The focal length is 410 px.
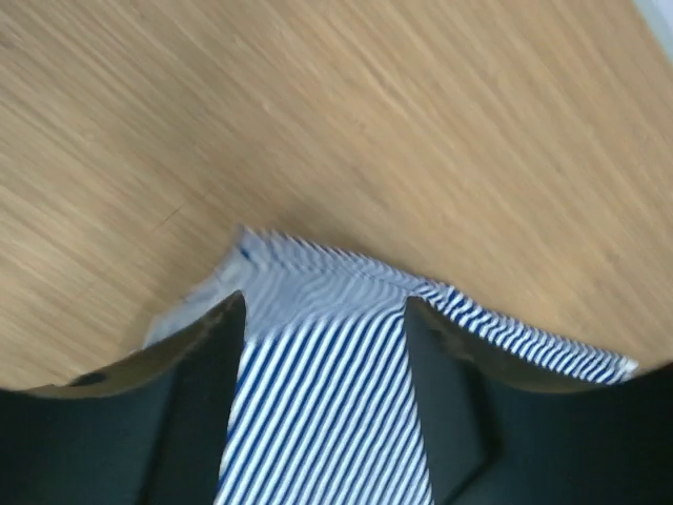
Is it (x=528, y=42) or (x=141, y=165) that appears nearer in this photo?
(x=141, y=165)

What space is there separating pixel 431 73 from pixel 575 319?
24.6 cm

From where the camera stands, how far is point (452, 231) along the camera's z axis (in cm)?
31.5

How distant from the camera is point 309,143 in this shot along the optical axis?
27.5 centimetres

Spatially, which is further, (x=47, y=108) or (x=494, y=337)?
(x=494, y=337)

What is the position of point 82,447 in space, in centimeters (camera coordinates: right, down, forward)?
(-3.2, 2.4, 5.1)

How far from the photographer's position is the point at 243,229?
26.9 centimetres

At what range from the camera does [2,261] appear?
9.09 inches

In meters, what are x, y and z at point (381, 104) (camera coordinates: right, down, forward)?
(0.030, -0.104, 0.287)

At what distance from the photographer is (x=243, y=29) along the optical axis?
0.255 meters

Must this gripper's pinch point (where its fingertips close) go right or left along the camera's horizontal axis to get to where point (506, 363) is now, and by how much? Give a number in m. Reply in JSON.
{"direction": "right", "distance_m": 0.038}

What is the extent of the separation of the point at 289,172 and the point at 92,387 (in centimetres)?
21.7

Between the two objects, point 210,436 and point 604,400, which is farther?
point 210,436

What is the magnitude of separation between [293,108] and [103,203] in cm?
13.1

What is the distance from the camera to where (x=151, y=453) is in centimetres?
6.4

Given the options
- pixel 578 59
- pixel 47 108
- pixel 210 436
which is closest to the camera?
pixel 210 436

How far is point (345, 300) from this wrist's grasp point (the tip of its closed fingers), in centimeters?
14.6

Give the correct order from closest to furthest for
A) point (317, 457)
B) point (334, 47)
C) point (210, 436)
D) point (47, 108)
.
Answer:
point (210, 436), point (47, 108), point (334, 47), point (317, 457)

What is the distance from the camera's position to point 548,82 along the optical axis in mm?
326

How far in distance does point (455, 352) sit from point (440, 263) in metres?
0.231

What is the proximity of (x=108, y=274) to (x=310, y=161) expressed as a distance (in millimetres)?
144

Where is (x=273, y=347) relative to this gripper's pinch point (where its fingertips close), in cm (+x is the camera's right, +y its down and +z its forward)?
(-4.0, 4.6, 13.5)

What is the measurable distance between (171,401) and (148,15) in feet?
0.815

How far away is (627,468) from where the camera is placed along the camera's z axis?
0.135 feet

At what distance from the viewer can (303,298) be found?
28.5cm

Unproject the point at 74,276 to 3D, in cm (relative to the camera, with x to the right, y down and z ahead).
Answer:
(-15.6, 1.3, 24.2)

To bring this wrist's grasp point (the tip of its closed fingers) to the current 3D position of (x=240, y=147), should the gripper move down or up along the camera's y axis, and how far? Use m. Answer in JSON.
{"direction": "up", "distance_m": 0.086}
